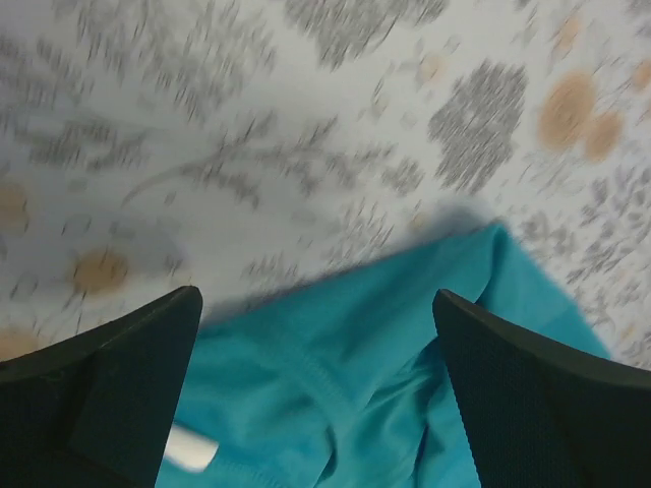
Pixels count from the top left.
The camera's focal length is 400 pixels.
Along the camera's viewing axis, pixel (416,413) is 25.1 cm out.
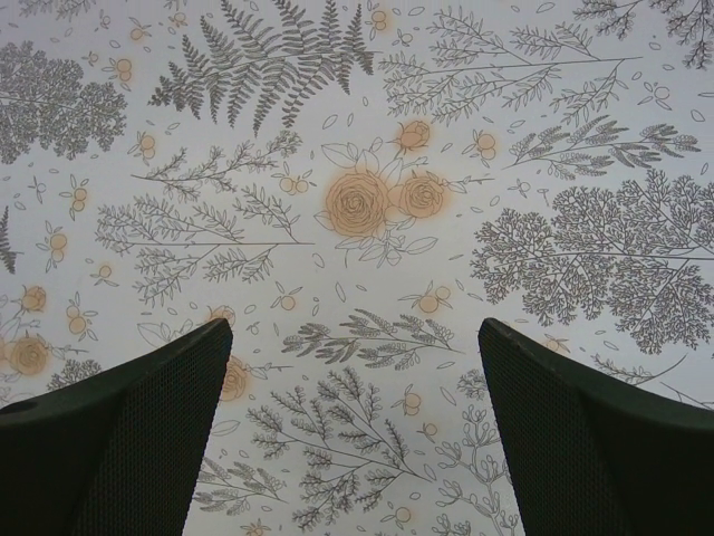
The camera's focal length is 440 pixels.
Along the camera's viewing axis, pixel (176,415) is 10.7 cm out.
